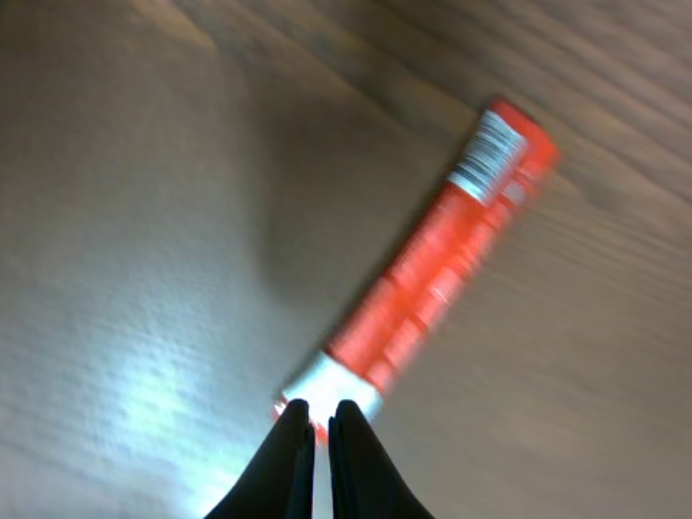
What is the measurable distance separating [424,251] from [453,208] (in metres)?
0.020

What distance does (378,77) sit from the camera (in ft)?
0.604

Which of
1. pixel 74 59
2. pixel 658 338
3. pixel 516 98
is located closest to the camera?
pixel 74 59

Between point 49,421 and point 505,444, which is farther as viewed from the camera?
point 505,444

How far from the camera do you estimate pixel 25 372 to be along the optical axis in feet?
0.571

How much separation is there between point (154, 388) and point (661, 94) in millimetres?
243

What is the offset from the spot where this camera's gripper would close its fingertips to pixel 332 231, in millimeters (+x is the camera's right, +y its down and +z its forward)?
(1, -45, 93)

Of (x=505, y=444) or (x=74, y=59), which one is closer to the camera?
(x=74, y=59)

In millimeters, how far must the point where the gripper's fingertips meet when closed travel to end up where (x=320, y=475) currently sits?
117

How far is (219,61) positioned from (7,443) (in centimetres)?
17.1

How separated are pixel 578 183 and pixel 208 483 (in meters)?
0.200

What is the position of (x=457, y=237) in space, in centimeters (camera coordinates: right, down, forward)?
(4.2, -0.9, 18.3)

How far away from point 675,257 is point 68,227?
25.4 centimetres

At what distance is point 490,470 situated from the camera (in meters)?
0.211

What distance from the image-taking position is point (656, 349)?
0.713 feet

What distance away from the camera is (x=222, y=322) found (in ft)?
0.605

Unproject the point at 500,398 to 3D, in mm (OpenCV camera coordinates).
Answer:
(67, 60, 207)

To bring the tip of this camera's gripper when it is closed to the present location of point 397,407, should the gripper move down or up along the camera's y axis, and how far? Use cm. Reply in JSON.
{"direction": "down", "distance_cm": 2.9}

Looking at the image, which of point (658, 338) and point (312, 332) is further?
point (658, 338)

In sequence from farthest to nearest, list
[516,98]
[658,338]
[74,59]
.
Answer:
[658,338]
[516,98]
[74,59]

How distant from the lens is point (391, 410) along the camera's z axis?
7.87 inches

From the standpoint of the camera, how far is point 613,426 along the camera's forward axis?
21.8cm

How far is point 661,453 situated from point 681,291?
2.98 inches

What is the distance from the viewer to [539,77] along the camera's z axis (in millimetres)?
195

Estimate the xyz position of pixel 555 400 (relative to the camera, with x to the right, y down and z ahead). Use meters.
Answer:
(0.092, 0.062, 0.212)

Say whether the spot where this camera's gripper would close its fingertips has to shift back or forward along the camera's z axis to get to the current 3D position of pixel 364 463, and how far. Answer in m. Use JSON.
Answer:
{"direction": "back", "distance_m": 0.027}

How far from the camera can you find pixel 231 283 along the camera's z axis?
183 mm
